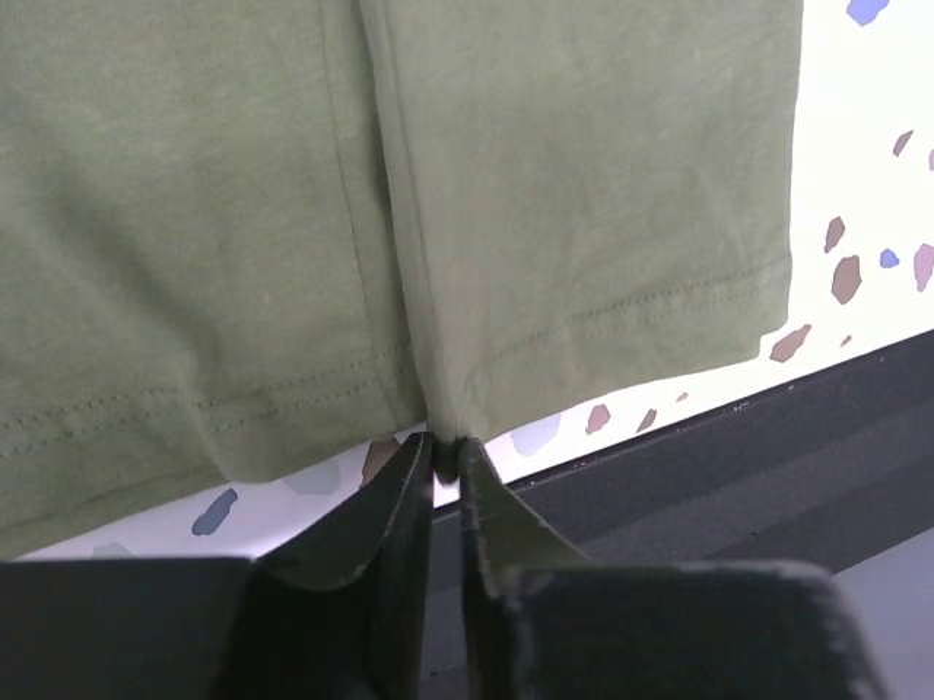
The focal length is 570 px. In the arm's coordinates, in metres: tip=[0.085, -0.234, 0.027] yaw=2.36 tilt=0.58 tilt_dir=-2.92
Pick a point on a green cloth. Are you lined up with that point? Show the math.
Green cloth: pixel (581, 159)
Where the gripper would land: (440, 441)
Gap right in the picture ≈ 0.041 m
Gap up in the picture ≈ 0.071 m
Picture right, in the arm's axes = (cos(yaw), sin(yaw)) = (cos(2.36), sin(2.36)) = (-0.710, 0.704)
Picture up, in the arm's axes = (-sin(yaw), cos(yaw)) = (-0.704, -0.710)
Move = gap right × picture right + gap up × picture up = 0.041 × (-0.710, 0.704) + 0.071 × (-0.704, -0.710) = (-0.079, -0.022) m
Target = tip + move = (0.085, -0.234) + (-0.079, -0.022) = (0.006, -0.256) m
Length of the move = √((-0.079)² + (-0.022)²) = 0.082 m
Lined up (within 0.02 m)? 0.082 ≥ 0.02, so no
